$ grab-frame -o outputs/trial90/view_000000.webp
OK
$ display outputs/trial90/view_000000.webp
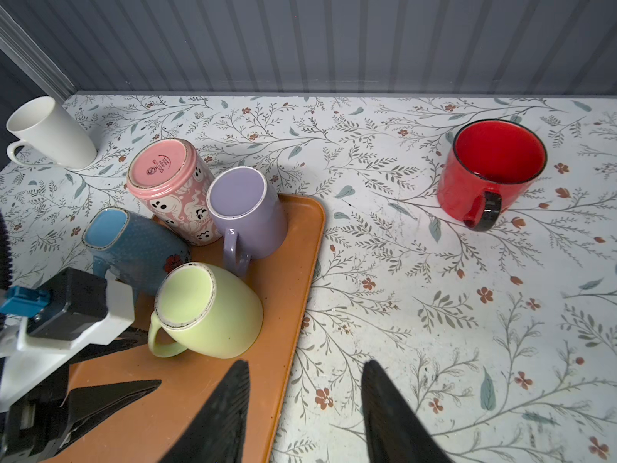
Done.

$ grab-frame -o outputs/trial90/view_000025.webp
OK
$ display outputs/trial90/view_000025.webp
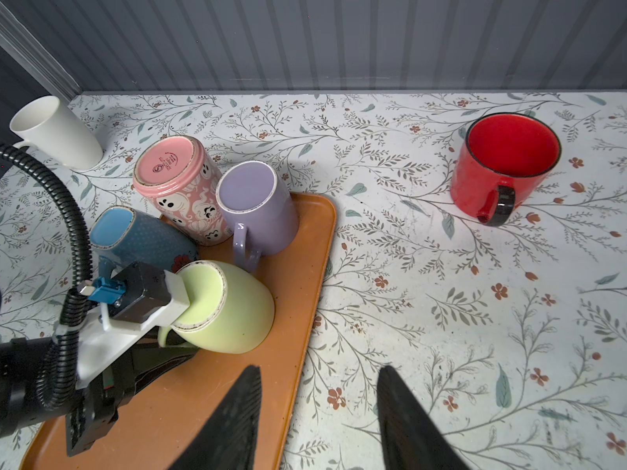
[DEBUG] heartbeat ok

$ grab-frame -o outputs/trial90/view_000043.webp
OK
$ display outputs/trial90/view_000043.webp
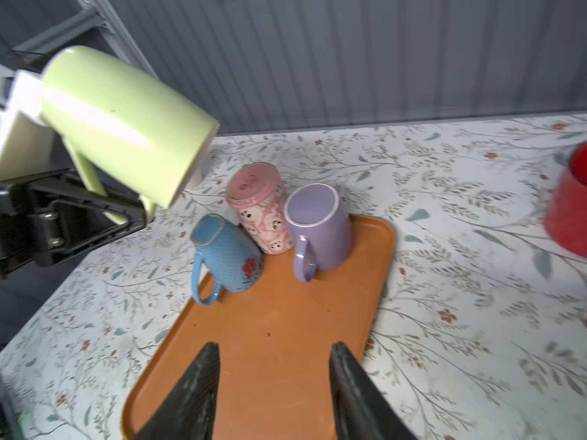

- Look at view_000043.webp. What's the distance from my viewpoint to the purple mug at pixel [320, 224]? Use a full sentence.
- The estimated depth of the purple mug at pixel [320, 224] from the camera is 30.2 centimeters.
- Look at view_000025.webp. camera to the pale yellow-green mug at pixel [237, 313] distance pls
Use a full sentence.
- The camera sees the pale yellow-green mug at pixel [237, 313] at a depth of 24.5 centimeters.
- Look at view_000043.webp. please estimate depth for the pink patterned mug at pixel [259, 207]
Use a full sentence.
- From the lens, the pink patterned mug at pixel [259, 207] is about 33.1 centimeters away.
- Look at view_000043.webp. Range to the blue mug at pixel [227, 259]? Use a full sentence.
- The distance from the camera to the blue mug at pixel [227, 259] is 34.0 centimeters.
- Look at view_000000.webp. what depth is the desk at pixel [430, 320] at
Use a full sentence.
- Relative to the camera, the desk at pixel [430, 320] sits at a depth of 29.2 centimeters.
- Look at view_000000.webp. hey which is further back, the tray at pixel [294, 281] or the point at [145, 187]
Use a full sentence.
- Of the tray at pixel [294, 281] and the point at [145, 187], the one with the larger depth is the tray at pixel [294, 281].
